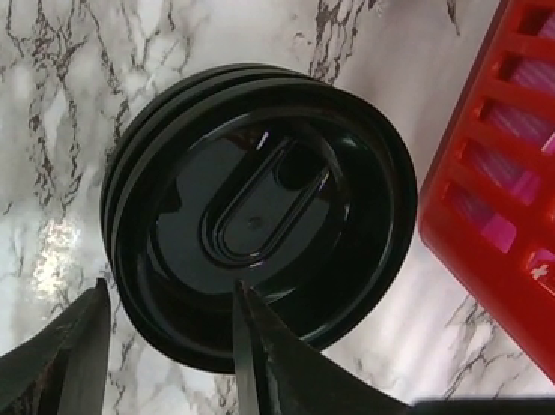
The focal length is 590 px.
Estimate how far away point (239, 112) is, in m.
0.15
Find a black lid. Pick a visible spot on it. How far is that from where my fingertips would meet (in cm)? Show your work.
Where the fingertips would meet: pixel (169, 303), depth ≈ 14.9 cm
Black lid: pixel (265, 178), depth ≈ 17.3 cm
Forward = object depth - fingertip depth = 17.3 - 14.9 = 2.4 cm
Right of the fingertips ≈ 2.7 cm
Down from the fingertips ≈ -3.3 cm
Straight-line distance = sqrt(forward^2 + right^2 + down^2) = sqrt(2.4^2 + 2.7^2 + (-3.3)^2) = 4.9 cm
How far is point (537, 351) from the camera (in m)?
0.15
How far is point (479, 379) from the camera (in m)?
0.26
